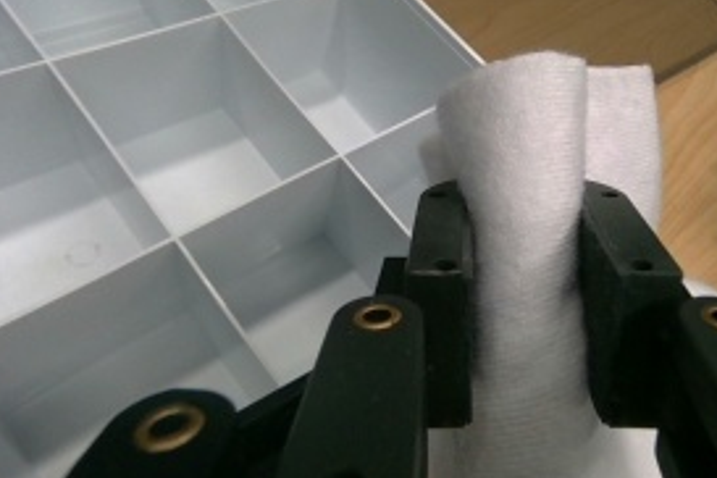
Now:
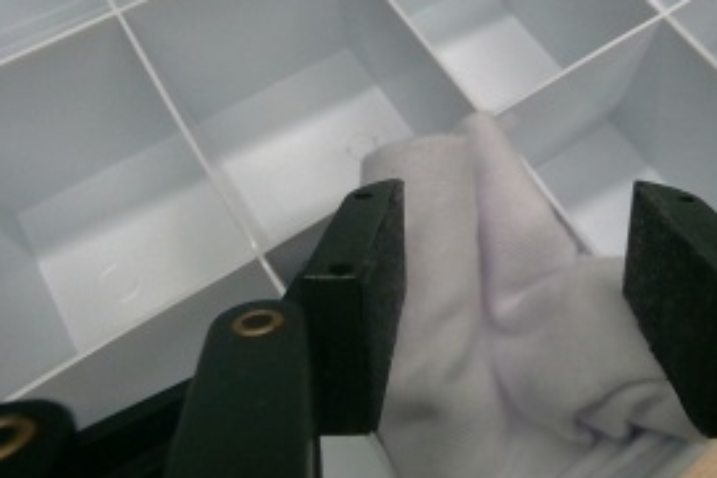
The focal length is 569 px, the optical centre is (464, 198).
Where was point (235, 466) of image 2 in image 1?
on the gripper
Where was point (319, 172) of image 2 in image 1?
[32, 278]
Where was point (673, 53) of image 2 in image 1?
[349, 184]
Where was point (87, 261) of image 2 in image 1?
out of view
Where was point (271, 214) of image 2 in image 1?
out of view
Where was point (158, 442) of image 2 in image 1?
on the gripper
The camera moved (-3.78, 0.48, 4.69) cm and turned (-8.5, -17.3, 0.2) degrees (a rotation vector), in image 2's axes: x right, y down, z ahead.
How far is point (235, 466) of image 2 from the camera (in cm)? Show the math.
Same point in image 1: it moves with the camera, so can't triangulate
Estimated depth ≈ 4.6 cm
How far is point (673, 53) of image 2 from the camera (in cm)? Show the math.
Same point in image 1: (349, 184)
Lens distortion: small
With the camera's turn undone = (349, 184) rotated by (8.5, 17.3, -0.2) degrees = (522, 99)
Shift in x = 522 − 673 = -151 px
Pixels from centre = 522 − 464 = 58 px
Depth = (focal length × move right − pixels from centre × move ahead) ÷ shift = (569 × (-3.78) − 58 × 4.69) ÷ (-151) = (-2150.82 − 272.02) ÷ (-151) = -2422.84 ÷ (-151) = 16.0 cm
